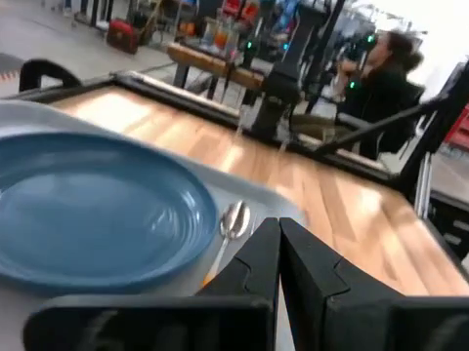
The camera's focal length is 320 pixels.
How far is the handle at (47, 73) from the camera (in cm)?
55.0
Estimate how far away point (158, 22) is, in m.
5.331
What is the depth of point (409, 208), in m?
0.690
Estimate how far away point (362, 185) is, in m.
0.712
